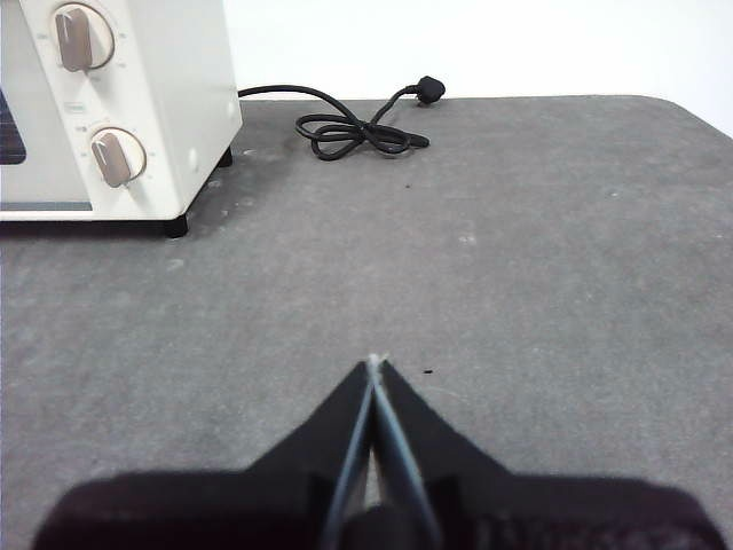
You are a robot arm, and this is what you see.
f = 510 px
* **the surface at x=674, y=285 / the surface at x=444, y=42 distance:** 46.5 centimeters
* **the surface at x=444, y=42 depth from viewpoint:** 68.2 centimeters
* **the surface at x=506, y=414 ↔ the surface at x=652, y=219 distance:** 26.4 centimeters
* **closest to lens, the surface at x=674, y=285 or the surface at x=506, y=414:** the surface at x=506, y=414
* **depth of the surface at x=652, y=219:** 43.6 centimeters
